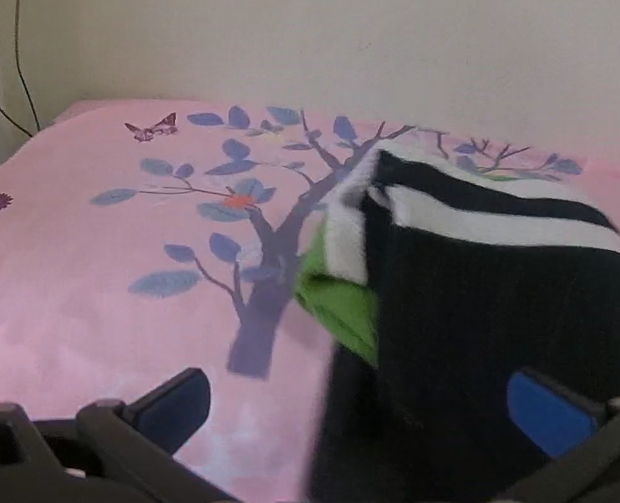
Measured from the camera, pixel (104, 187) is 39.5 centimeters away.
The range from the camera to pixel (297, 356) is 26.0 centimeters.
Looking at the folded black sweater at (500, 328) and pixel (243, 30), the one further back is pixel (243, 30).
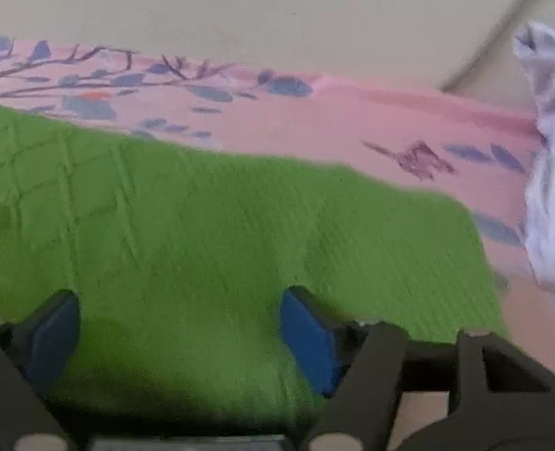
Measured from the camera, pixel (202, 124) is 36.8 centimeters away.
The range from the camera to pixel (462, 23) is 41.0 centimeters.
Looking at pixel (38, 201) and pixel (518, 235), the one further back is pixel (518, 235).
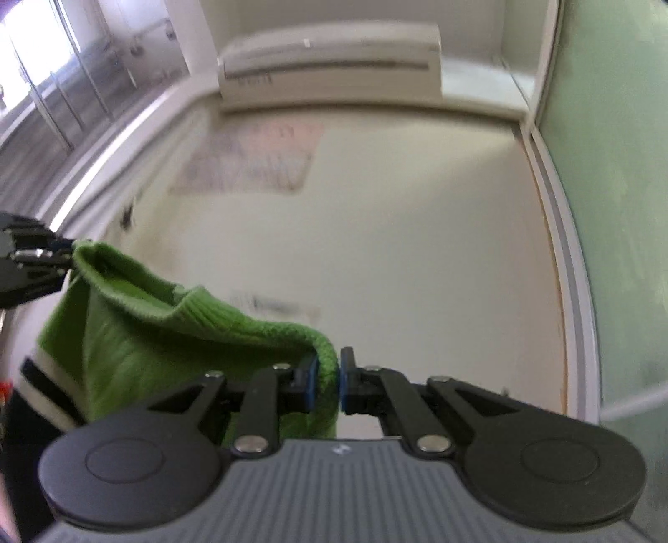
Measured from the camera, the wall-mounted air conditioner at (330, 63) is 108.3 centimeters away.
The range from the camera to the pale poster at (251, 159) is 101.9 centimeters.
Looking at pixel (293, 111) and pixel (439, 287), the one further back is pixel (293, 111).
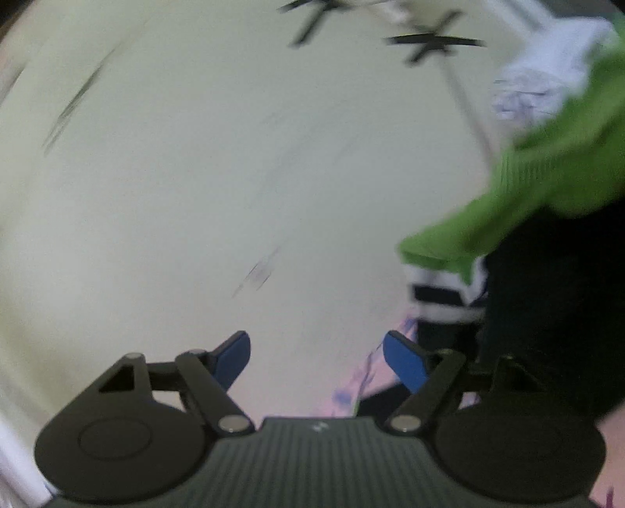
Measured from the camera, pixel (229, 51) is 37.5 centimeters away.
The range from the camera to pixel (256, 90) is 39.0 centimeters.
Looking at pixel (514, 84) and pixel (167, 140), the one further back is pixel (167, 140).
